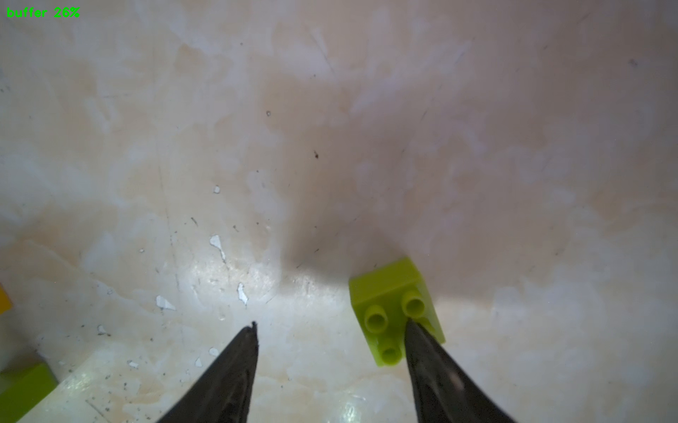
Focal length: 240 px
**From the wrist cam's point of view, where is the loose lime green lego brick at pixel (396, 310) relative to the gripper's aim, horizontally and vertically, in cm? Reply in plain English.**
In the wrist camera view, aligning the jaws with the loose lime green lego brick at pixel (396, 310) takes a move of 2.7 centimeters right and 0.5 centimeters up.

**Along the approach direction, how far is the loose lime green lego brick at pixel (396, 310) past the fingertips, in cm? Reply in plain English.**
Looking down the gripper's axis, the fingertips are behind the loose lime green lego brick at pixel (396, 310) by 0.9 centimeters.

